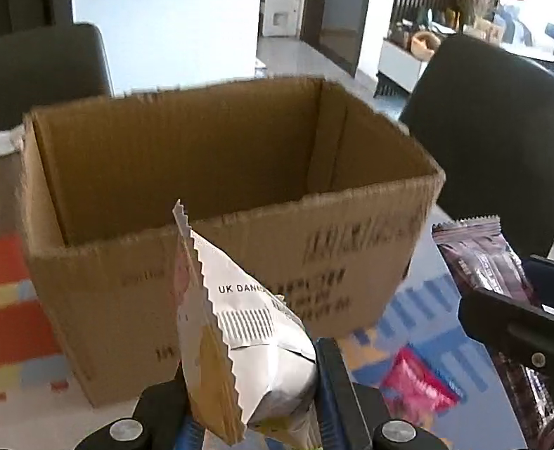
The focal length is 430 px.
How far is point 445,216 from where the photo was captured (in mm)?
462

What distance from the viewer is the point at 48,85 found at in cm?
62.3

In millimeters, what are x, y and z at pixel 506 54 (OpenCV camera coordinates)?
(430, -321, 682)

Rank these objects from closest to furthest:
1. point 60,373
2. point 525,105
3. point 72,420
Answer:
point 72,420, point 60,373, point 525,105

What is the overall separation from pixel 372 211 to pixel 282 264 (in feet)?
0.186

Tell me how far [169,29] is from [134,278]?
127.3cm

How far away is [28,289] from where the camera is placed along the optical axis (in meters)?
0.329

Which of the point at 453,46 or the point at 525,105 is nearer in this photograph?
the point at 525,105

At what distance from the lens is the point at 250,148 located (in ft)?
1.152

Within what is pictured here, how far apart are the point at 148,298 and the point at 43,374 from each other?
5.79 inches

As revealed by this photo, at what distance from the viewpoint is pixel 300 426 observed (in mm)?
108

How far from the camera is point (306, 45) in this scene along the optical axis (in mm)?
3415

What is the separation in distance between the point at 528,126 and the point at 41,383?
779 mm

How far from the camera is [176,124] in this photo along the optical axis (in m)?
0.308

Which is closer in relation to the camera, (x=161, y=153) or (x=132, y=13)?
(x=161, y=153)

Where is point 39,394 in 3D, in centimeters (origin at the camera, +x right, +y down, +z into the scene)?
(-17.0, 12.0, 25.8)

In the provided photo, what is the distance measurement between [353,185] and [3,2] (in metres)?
1.510

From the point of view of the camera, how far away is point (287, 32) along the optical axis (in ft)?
11.434

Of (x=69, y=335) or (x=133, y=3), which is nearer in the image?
(x=69, y=335)

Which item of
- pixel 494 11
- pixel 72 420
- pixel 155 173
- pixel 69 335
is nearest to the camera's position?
pixel 69 335

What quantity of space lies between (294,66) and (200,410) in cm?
309.8

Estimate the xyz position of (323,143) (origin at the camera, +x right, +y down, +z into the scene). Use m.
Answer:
(0.040, -0.070, 0.364)

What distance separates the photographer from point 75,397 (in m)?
0.262
